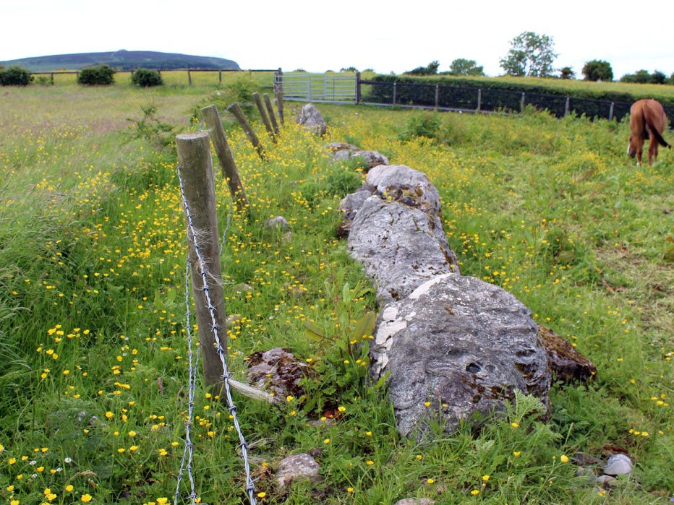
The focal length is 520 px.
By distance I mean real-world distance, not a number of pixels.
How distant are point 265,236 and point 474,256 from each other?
9.26 feet

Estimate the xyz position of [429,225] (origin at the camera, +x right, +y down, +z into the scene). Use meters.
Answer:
(1.10, -0.33, 6.27)

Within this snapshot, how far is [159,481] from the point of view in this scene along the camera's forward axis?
8.92 ft

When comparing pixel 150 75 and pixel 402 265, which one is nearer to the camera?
pixel 402 265

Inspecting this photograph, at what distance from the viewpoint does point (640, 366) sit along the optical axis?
185 inches

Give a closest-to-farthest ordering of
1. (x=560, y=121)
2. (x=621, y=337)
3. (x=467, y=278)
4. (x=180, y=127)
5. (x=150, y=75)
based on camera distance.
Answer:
(x=467, y=278)
(x=621, y=337)
(x=180, y=127)
(x=560, y=121)
(x=150, y=75)

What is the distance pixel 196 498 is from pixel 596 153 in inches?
565

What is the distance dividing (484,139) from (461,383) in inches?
559

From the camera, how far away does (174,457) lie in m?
2.88

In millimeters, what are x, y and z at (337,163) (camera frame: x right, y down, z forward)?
(0, -1600, 9300)

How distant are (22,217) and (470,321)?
4431 mm

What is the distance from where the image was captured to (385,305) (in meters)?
4.60

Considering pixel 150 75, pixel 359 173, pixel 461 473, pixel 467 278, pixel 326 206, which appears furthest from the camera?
pixel 150 75

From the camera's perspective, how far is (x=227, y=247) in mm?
6107

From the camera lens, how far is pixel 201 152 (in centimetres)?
304

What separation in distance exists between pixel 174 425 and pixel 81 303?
80.5 inches

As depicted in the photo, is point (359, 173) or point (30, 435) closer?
point (30, 435)

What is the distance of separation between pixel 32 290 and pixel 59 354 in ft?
2.70

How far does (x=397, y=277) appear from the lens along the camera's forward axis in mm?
5338

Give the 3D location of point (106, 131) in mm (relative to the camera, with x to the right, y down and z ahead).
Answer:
(-5504, -2886, 12085)

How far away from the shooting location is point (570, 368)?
13.9 ft

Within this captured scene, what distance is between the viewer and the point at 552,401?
3886mm

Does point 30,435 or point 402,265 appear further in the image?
point 402,265
